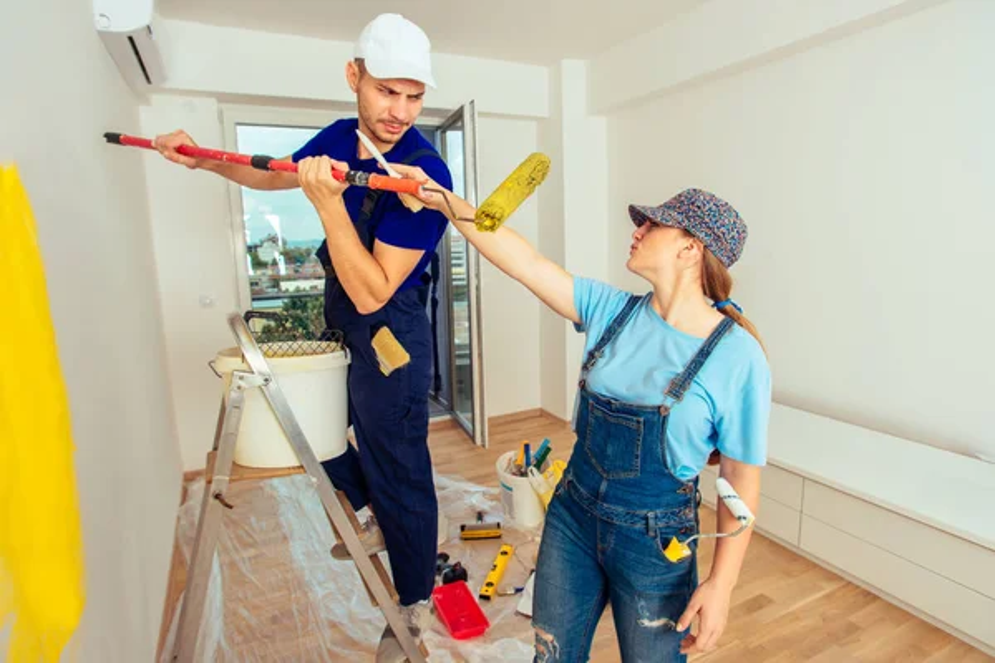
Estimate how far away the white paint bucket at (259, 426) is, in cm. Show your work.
Edges: (211, 363), (348, 362)
Physical span ≈ 30.4 cm
Span in the image = √((348 − 211)² + (363 − 362)²) = 137 px
Focal length ≈ 550 px
Depth = focal length × physical span ÷ span in the image = 550 × 30.4 ÷ 137 = 122.0 cm
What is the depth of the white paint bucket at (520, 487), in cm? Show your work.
Edges: (514, 451), (526, 531)
Physical span ≈ 35.3 cm
Span in the image = √((526 − 514)² + (531 − 451)²) = 81 px
Depth = focal length × physical span ÷ span in the image = 550 × 35.3 ÷ 81 = 239.7 cm
